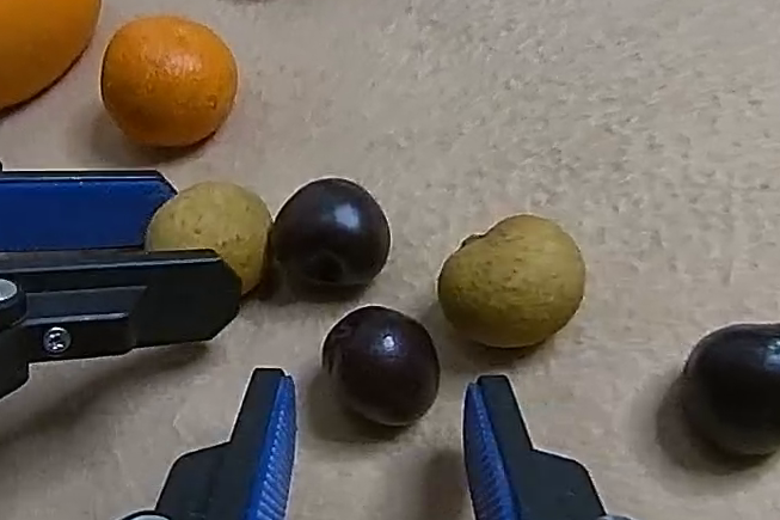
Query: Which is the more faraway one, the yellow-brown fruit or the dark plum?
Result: the yellow-brown fruit
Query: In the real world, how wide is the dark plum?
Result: about 19 millimetres
